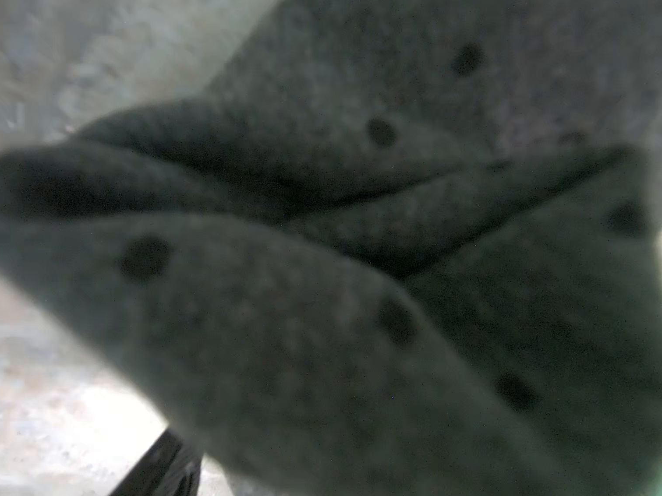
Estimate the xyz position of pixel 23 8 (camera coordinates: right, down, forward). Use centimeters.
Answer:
(-5.0, -3.7, 4.2)

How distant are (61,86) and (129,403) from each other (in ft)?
0.295

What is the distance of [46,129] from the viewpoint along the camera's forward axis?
0.166 ft

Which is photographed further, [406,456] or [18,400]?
[18,400]

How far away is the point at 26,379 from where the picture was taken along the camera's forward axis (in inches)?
2.99

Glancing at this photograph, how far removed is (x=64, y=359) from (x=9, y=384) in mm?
18

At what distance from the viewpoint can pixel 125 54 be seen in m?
0.051

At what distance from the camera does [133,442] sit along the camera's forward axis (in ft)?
0.336

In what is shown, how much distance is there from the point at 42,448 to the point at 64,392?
29mm

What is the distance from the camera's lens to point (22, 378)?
7.5cm

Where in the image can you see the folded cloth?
(338, 297)

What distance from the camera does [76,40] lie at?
0.152 feet

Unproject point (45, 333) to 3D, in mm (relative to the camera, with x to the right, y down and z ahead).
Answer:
(-76, 21, 71)

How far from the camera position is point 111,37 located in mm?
49

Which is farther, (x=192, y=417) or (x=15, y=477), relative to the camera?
(x=15, y=477)

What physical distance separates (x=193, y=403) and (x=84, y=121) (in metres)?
0.054

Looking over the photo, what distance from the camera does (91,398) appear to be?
86 millimetres
